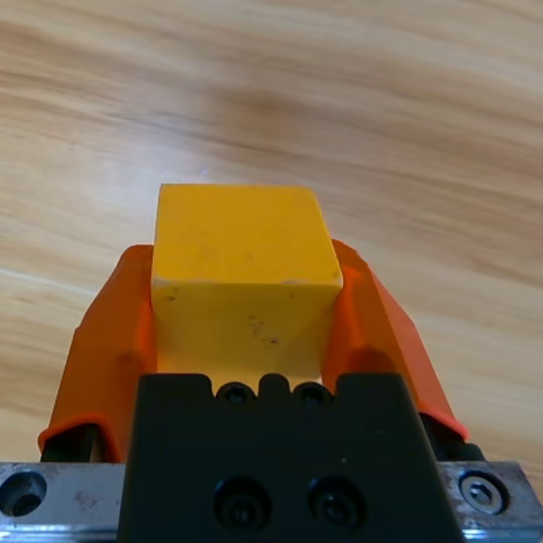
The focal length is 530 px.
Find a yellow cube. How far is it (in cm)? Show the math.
Position in the image: (243, 261)
Edges: (151, 287), (342, 287)
Apparent size = 342 − 151 = 191 px
True size ≈ 4.0 cm
Distance = focal length × true size / apparent size = 530 × 4.0 / 191 = 11.1 cm
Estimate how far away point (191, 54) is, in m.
0.25
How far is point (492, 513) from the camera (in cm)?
7.4
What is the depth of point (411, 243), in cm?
27.2
